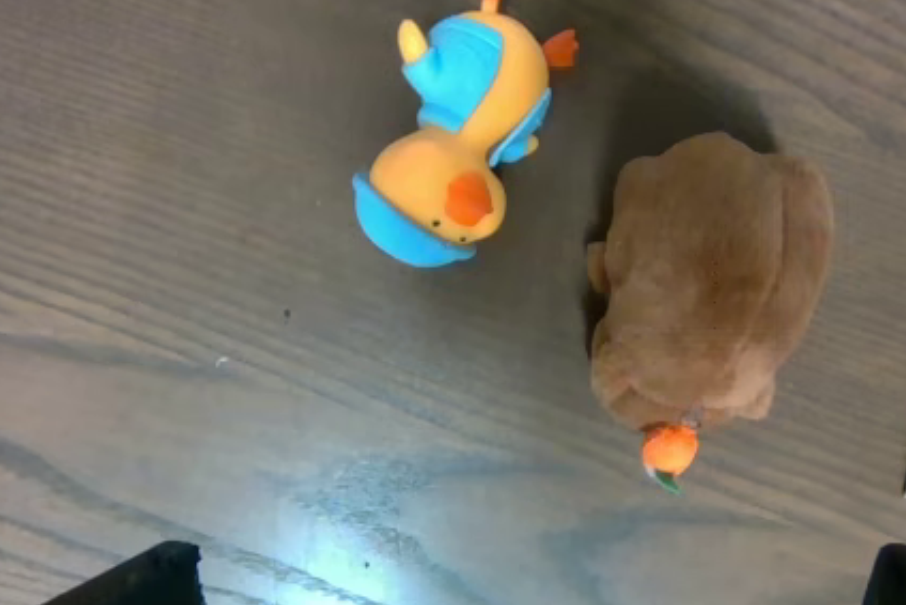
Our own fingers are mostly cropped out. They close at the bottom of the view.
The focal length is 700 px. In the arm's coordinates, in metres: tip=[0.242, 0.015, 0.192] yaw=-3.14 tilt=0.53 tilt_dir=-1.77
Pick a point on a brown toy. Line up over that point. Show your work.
Brown toy: pixel (706, 264)
Where the gripper would land: (465, 445)
Offset right in the image: about 0.073 m
Offset up in the image: about 0.066 m
Image right, in the arm's axes = (cos(yaw), sin(yaw)) = (cos(-3.14), sin(-3.14)) = (-1.000, -0.002)
Image up, in the arm's axes = (-sin(yaw), cos(yaw)) = (0.002, -1.000)
Move = offset right * image right + offset up * image up = 0.073 * (-1.000, -0.002) + 0.066 * (0.002, -1.000) = (-0.073, -0.066) m
Goal = tip + move = (0.242, 0.015) + (-0.073, -0.066) = (0.169, -0.051) m
Distance to move = sqrt((-0.073)^2 + (-0.066)^2) = 0.098 m
Lined up to begin with (within 0.02 m)? 0.098 >= 0.02, so no
